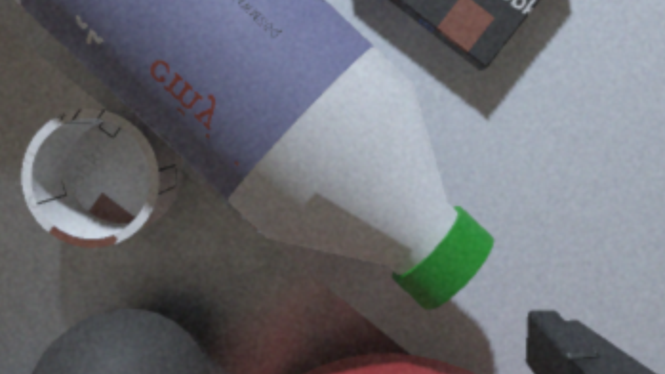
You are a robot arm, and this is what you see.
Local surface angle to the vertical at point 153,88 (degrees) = 54°
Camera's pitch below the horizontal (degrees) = 83°
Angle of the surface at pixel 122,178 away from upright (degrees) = 90°
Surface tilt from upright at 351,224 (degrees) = 53°
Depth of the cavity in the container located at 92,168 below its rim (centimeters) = 2.6 cm
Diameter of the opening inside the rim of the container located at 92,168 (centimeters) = 3.7 cm
